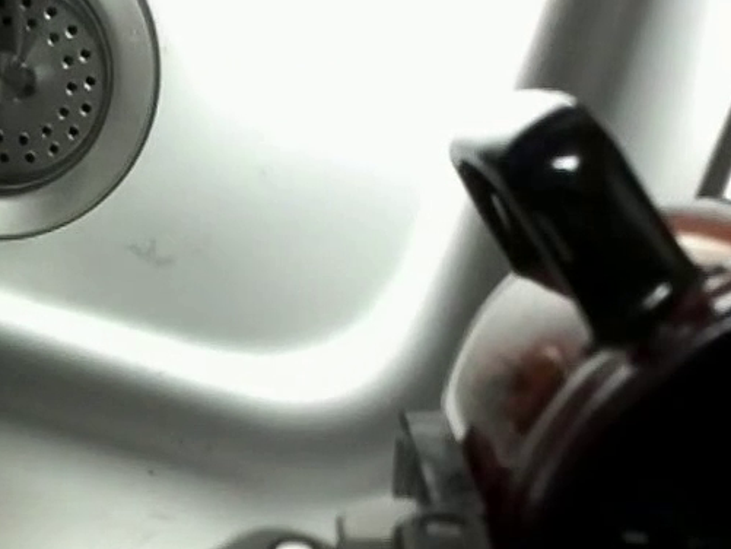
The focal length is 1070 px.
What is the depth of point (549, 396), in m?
0.14
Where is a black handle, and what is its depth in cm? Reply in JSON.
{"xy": [553, 186], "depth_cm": 13.4}
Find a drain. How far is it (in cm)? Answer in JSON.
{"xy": [15, 83], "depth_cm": 38.2}
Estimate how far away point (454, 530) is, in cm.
12.9
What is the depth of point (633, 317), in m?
0.14
